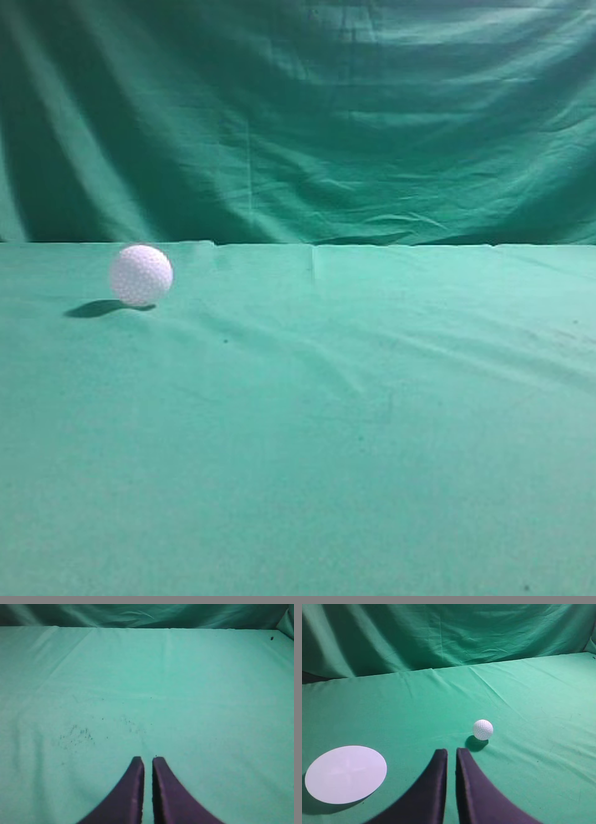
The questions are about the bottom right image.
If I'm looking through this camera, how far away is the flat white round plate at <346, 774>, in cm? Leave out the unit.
35.7

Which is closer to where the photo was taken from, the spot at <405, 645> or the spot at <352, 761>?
spot at <352, 761>

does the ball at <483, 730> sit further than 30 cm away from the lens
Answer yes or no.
Yes.

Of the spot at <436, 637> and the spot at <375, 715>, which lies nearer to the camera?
spot at <375, 715>

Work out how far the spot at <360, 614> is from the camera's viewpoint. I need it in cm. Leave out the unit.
64.0

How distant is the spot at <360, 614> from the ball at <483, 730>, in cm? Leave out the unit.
48.9

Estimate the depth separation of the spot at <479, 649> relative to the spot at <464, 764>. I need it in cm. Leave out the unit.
72.0

